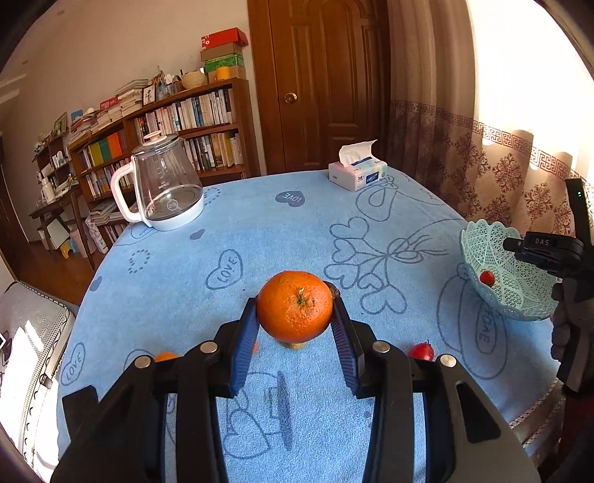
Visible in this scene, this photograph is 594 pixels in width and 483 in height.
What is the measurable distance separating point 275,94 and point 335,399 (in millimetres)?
1443

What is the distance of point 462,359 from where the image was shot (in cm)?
18.4

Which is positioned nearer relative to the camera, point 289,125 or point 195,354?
point 195,354

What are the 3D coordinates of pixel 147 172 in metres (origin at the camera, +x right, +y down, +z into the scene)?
(-0.298, -0.147, 0.376)

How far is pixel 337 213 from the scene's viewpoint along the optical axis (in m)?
0.43

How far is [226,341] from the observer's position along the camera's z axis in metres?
0.08

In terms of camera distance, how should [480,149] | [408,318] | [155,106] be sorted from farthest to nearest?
[155,106]
[480,149]
[408,318]

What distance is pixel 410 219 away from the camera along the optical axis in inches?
15.79

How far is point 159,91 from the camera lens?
0.96 m

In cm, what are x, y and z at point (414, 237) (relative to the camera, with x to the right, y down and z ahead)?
(20.9, -1.3, 36.2)

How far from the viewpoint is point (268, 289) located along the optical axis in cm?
10.8

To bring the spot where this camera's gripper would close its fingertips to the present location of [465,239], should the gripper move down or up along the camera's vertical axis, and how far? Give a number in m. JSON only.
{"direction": "up", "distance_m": 0.044}

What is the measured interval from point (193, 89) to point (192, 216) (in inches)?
38.25

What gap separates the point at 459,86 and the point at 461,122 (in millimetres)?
169

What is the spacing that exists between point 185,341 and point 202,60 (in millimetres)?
1383

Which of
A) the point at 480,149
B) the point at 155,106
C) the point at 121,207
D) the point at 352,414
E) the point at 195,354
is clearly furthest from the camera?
the point at 155,106

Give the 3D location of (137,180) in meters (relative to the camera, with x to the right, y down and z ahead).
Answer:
(-0.327, -0.134, 0.377)

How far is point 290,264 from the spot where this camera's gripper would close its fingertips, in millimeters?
208

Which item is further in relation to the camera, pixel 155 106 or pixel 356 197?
pixel 155 106

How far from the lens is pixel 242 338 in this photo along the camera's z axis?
0.08m

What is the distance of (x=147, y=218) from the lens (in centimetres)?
42.3

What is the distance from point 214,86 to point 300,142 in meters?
0.64

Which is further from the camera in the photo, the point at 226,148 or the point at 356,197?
the point at 226,148

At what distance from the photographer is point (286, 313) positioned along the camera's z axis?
100 millimetres

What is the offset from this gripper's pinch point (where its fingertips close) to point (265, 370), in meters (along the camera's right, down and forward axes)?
(-0.031, 0.098, 0.083)

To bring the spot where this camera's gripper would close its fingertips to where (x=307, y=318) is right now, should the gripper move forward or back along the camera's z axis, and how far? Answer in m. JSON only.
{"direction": "back", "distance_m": 0.031}

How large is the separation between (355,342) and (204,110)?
138.9 centimetres
